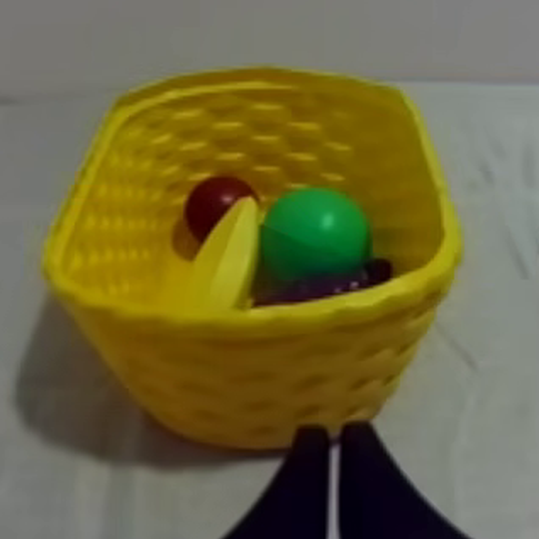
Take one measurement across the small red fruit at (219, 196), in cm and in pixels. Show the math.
Actual size ≈ 4.4 cm
Endpoints: (186, 225), (239, 180)
Size in pixels = √((239 − 186)² + (225 − 180)²) = 70 px
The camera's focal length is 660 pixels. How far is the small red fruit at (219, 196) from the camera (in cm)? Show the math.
Distance = focal length × actual size / size in pixels = 660 × 4.4 / 70 = 41.5 cm
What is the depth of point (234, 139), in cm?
44.0
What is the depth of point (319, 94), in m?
0.423
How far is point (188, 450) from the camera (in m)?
0.327
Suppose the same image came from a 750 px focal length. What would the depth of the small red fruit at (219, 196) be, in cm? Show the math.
Distance = focal length × actual size / size in pixels = 750 × 4.4 / 70 = 47.1 cm
